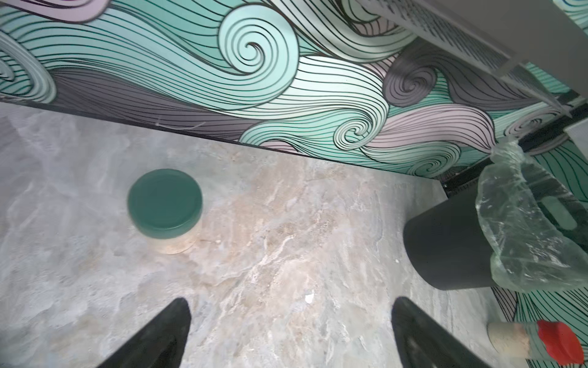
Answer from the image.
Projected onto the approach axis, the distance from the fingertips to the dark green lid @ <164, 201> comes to 16cm.
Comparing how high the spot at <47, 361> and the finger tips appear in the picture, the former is lower.
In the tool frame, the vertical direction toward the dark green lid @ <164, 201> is down.
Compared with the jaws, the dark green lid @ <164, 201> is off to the left.
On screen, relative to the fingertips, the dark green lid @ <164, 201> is higher.
